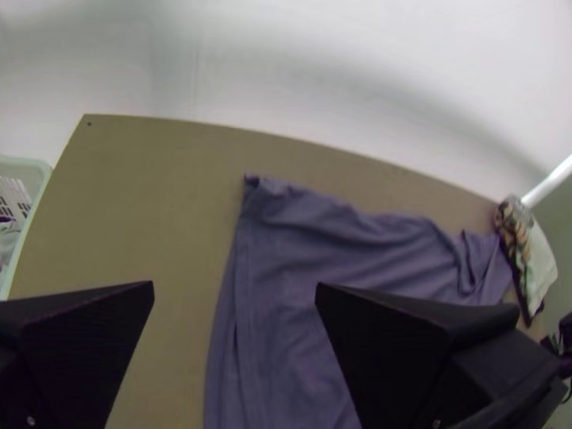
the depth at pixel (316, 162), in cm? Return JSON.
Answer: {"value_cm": 44}
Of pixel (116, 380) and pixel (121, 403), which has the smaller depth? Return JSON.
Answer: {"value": "pixel (116, 380)"}
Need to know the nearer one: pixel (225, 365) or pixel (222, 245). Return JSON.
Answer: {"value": "pixel (225, 365)"}
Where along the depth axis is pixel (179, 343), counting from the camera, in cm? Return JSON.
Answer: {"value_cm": 26}
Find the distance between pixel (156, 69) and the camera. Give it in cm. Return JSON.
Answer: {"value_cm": 36}
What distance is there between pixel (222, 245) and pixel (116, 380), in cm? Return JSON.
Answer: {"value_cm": 26}
